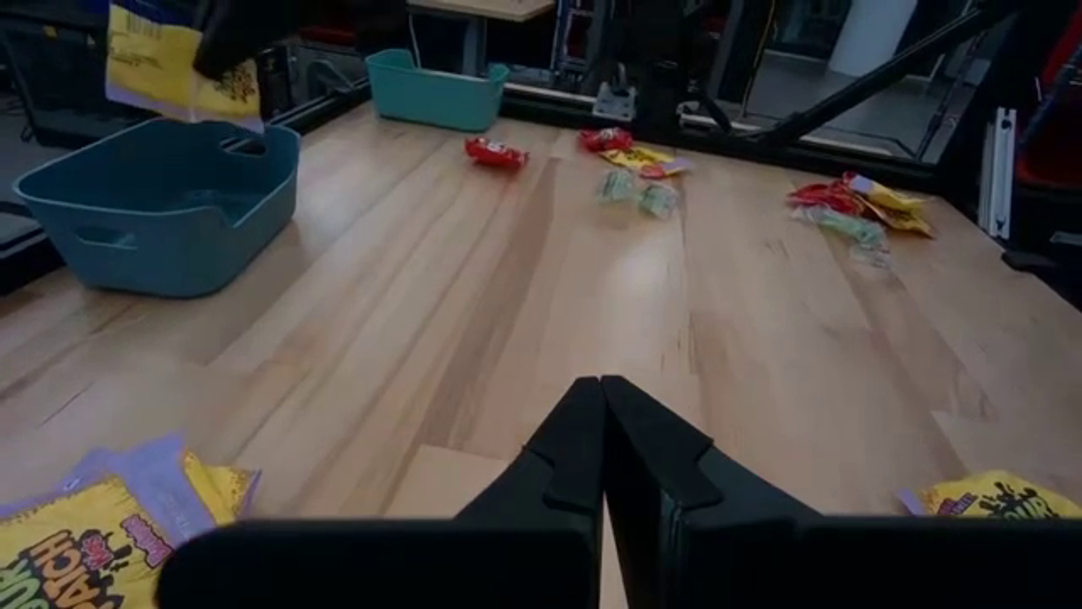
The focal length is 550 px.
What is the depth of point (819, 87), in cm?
429.1
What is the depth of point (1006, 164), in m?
0.597
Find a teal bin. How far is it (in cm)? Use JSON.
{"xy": [433, 98], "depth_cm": 61.4}
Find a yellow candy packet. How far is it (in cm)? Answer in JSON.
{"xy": [156, 83], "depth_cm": 29.8}
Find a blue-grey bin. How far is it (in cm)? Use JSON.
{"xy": [163, 188], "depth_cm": 38.0}
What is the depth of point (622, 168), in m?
0.589
